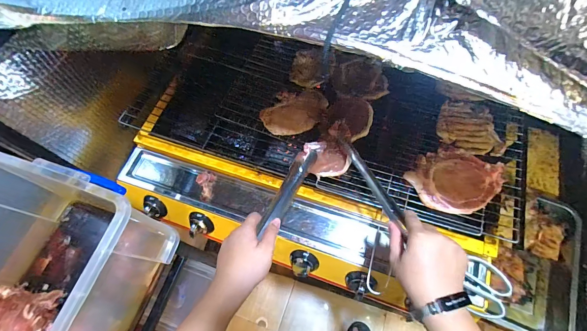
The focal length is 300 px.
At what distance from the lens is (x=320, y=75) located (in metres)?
0.651

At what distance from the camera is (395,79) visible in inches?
25.18

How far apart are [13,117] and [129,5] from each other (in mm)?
307

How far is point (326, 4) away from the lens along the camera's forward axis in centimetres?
32.4

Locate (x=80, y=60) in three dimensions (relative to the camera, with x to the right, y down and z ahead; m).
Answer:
(-0.414, -0.203, 0.576)

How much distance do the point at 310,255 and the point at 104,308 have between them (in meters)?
0.361

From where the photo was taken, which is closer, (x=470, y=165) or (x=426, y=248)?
(x=426, y=248)

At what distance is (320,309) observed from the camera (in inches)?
49.45

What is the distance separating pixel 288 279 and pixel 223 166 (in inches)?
35.00

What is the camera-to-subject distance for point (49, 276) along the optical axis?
1.826ft

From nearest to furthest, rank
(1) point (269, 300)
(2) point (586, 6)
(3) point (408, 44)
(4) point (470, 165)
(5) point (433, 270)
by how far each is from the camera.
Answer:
(2) point (586, 6) → (3) point (408, 44) → (5) point (433, 270) → (4) point (470, 165) → (1) point (269, 300)

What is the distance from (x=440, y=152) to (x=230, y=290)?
43.7cm

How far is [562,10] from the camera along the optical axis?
0.236 m

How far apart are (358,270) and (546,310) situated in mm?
422

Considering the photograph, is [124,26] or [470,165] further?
[470,165]

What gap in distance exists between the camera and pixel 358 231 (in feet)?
1.936

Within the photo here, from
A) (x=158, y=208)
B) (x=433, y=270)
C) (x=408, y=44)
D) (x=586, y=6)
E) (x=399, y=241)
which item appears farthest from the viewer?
(x=158, y=208)

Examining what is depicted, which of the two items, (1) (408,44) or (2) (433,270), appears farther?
(2) (433,270)

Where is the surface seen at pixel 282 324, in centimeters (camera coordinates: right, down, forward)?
(-4.7, 67.5, 125.9)

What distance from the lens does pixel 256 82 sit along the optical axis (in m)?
0.675

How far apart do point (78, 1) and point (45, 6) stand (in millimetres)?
46

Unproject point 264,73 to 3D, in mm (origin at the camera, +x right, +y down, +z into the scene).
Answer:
(-66, -210, 676)

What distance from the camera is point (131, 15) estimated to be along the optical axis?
36.2 centimetres
